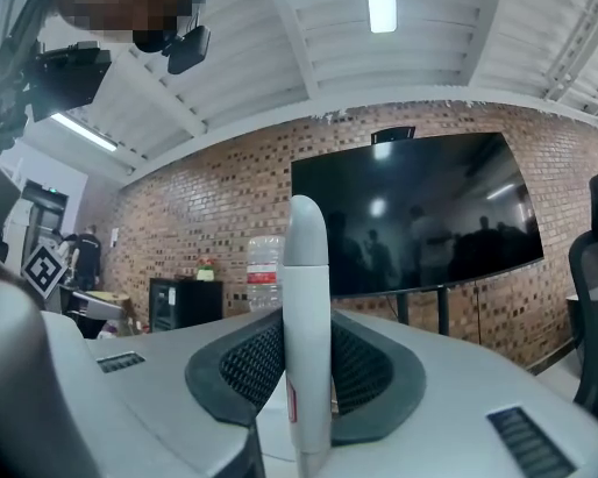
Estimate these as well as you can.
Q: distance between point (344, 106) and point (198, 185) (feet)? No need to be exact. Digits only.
6
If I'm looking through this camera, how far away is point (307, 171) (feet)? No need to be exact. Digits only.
3
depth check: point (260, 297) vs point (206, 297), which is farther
point (206, 297)
